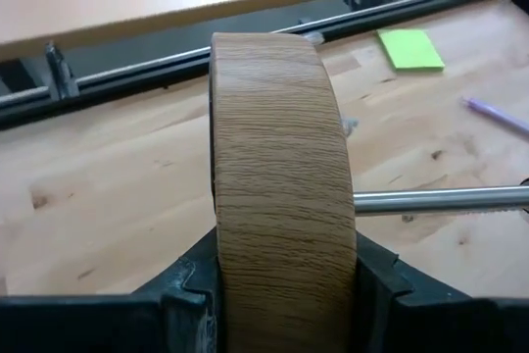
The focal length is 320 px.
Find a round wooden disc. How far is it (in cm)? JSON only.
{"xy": [281, 176], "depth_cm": 7.9}
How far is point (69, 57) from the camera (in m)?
0.424
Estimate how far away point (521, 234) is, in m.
0.329
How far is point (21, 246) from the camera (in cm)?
26.1
